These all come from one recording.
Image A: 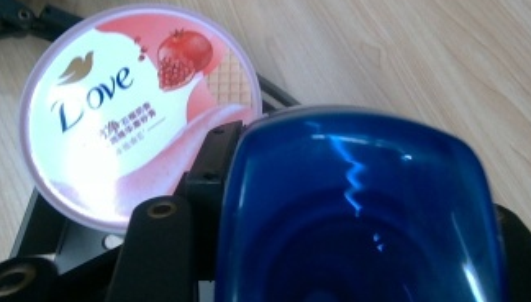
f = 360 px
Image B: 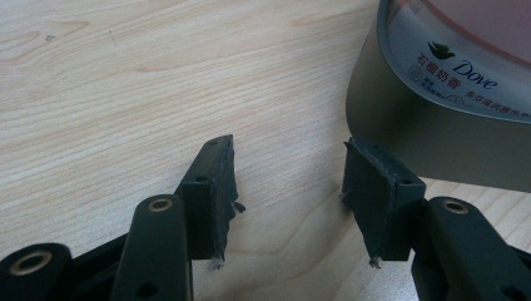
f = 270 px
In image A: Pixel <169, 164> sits 0.137 m from the camera.
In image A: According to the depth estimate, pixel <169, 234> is 0.069 m from the camera.
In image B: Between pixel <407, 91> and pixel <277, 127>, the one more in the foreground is pixel <407, 91>.
